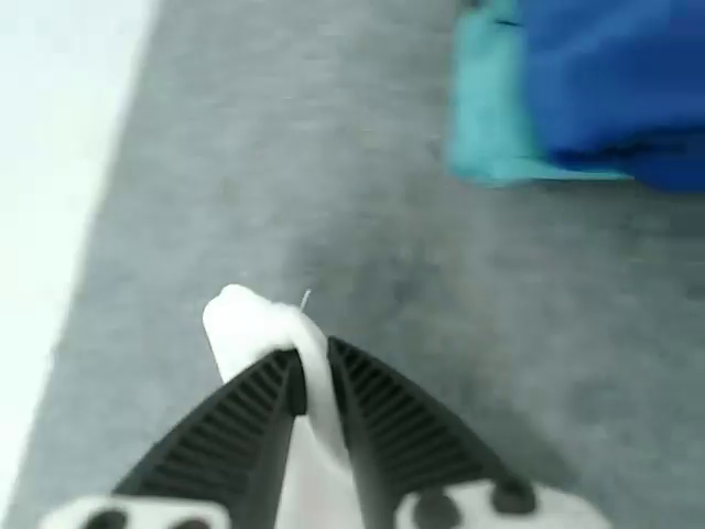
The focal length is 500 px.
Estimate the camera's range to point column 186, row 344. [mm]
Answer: 310
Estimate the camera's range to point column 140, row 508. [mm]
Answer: 73
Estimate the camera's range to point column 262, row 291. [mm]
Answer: 294
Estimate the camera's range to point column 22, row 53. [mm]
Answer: 340
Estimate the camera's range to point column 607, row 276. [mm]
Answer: 213
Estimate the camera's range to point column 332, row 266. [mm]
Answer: 276
